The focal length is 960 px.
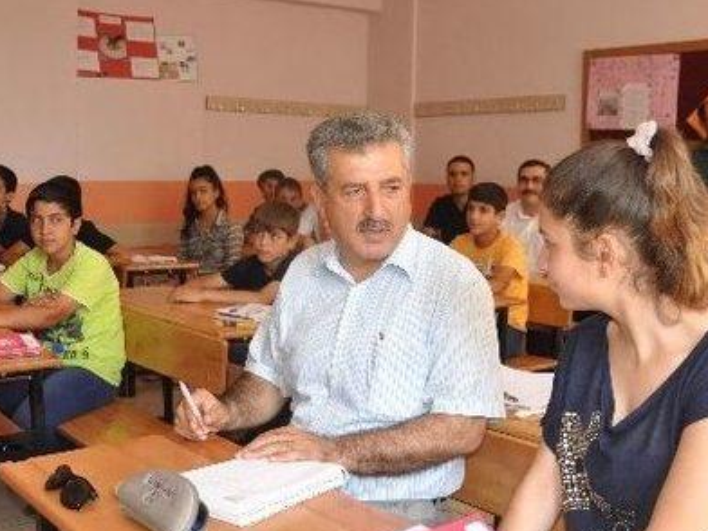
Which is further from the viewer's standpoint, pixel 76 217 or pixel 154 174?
pixel 154 174

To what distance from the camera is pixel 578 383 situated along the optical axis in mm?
1449

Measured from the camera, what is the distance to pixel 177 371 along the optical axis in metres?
3.51

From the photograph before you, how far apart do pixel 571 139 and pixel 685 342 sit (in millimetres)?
5642

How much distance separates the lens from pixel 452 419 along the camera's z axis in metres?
1.85

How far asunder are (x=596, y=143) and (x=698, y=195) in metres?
0.15

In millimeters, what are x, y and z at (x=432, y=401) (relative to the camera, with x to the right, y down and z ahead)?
(155, 269, 1896)

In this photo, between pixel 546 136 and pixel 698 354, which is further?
pixel 546 136

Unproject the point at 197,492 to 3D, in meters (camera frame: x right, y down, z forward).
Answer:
(-0.22, 0.31, 1.33)

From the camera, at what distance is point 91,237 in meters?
5.63

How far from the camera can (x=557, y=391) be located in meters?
1.49

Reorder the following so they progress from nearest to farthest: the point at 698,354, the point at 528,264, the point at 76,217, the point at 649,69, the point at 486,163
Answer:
the point at 698,354, the point at 76,217, the point at 528,264, the point at 649,69, the point at 486,163

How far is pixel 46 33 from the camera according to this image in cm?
629

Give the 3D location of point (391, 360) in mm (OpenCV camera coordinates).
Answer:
(72, 186, 1888)

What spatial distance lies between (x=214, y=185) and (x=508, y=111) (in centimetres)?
231

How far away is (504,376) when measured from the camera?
8.32ft

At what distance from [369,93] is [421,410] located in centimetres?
657

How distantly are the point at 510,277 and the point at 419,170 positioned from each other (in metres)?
3.55

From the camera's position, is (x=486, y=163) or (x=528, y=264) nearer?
(x=528, y=264)

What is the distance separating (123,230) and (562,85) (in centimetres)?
329

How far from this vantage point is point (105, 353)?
3343 mm

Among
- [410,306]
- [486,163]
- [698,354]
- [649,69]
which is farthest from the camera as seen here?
[486,163]

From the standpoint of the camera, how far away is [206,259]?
19.7 feet
